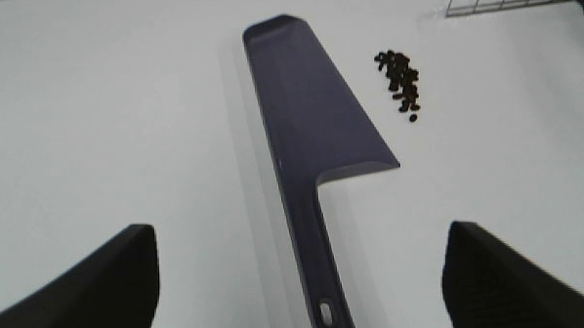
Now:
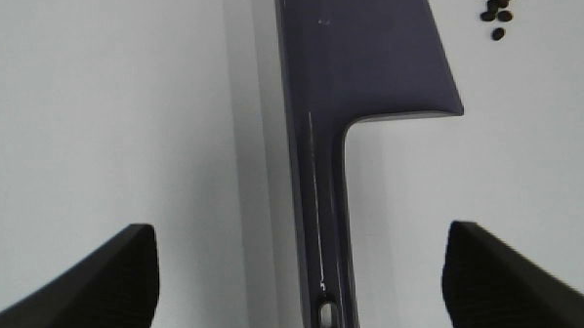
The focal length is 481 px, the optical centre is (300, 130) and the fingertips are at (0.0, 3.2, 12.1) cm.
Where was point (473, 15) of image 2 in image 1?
[393, 110]
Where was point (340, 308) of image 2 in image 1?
[335, 303]
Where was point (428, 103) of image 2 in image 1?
[372, 159]
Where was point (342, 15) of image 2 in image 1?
[306, 120]
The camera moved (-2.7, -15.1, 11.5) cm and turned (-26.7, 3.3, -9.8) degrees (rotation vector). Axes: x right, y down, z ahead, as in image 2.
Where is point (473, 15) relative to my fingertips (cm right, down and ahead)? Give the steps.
Same point in image 1: (393, 110)
Lens distortion: small
Without the rotation = (393, 110) rotated by (26.7, -3.3, 9.8) degrees = (398, -118)
Parallax in y = -118 - 15 = -133 px
Pixels from centre = -118 - 130 = -248 px
Depth = (focal length * move down - pixels from centre * move ahead) / parallax = (481 * (-15.1) - (-248) * 11.5) / (-133) = (-7263.1 - (-2852)) / (-133) = -4411.1 / (-133) = 33.2 cm
Right of the camera = (x - centre x) * depth / focal length = (473 - 300) * 33.2 / 481 = 11.9 cm
Down from the camera = (y - centre y) * depth / focal length = (15 - 130) * 33.2 / 481 = -7.9 cm
Offset = (right, down, depth) - fingertips = (11.9, -7.9, 33.2) - (0.0, 3.2, 12.1) = (11.9, -11.1, 21.1) cm
Between the fingers? no
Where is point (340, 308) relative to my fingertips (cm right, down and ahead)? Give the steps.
Same point in image 1: (335, 303)
Lens distortion: small
Without the rotation = (335, 303) rotated by (26.7, -3.3, 9.8) degrees = (296, 73)
Parallax in y = 73 - 308 = -235 px
Pixels from centre = 73 - 130 = -57 px
Depth = (focal length * move down - pixels from centre * move ahead) / parallax = (481 * (-15.1) - (-57) * 11.5) / (-235) = (-7263.1 - (-655.5)) / (-235) = -6607.6 / (-235) = 28.1 cm
Right of the camera = (x - centre x) * depth / focal length = (340 - 300) * 28.1 / 481 = 2.3 cm
Down from the camera = (y - centre y) * depth / focal length = (308 - 130) * 28.1 / 481 = 10.4 cm
Offset = (right, down, depth) - fingertips = (2.3, 10.4, 28.1) - (0.0, 3.2, 12.1) = (2.3, 7.2, 16.0) cm
Between the fingers? no
